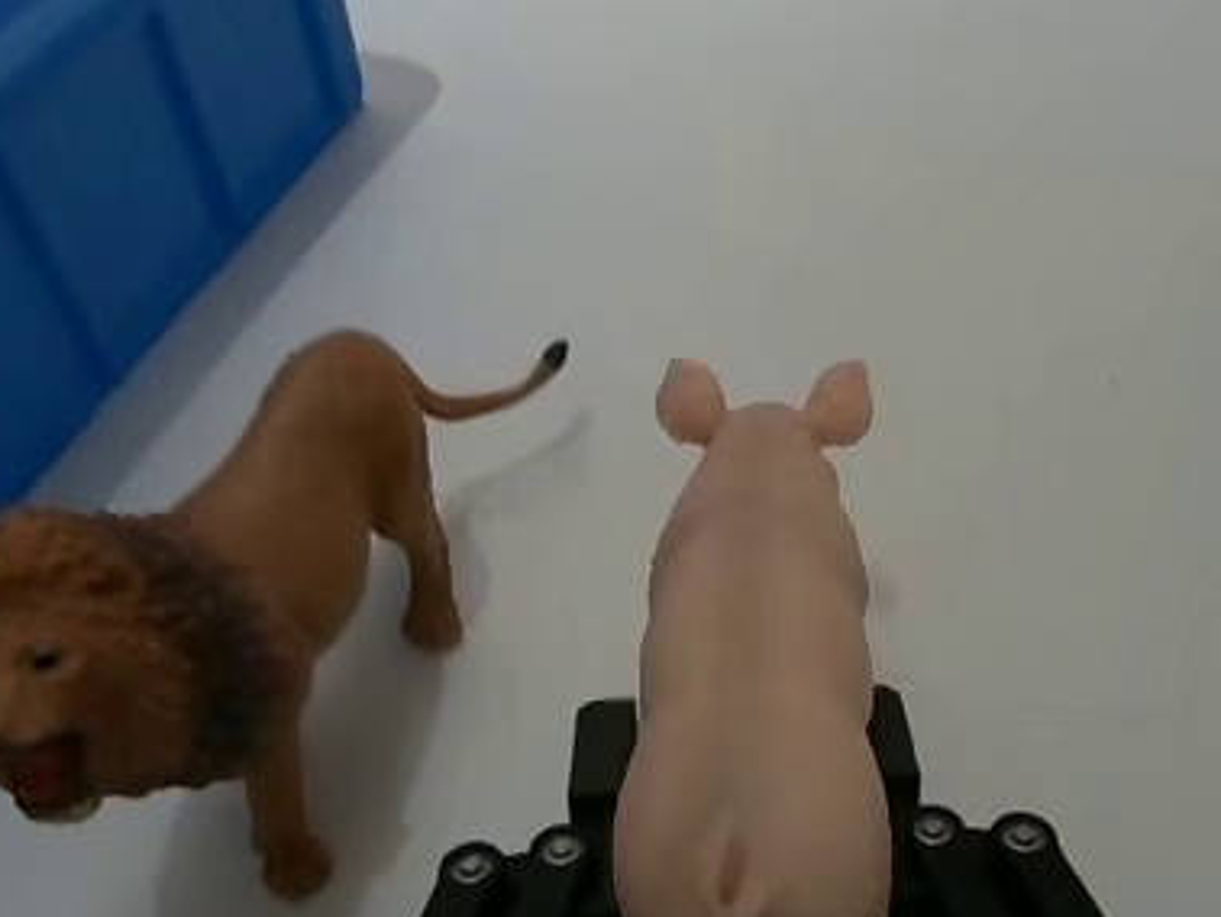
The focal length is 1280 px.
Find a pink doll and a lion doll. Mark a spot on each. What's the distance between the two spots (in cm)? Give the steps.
Pink doll: at (760, 573), depth ~ 15.4 cm
Lion doll: at (221, 592), depth ~ 14.6 cm
Offset across the image ~ 6.2 cm
Depth offset = 15.4 - 14.6 = 0.8 cm
Total distance = sqrt(offset across the image**2 + depth offset**2) = sqrt(6.2**2 + 0.8**2) = 6.3 cm
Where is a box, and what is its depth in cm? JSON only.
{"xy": [33, 20], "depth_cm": 20.9}
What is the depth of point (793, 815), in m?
0.133
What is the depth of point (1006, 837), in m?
0.143
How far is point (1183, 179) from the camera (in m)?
0.288
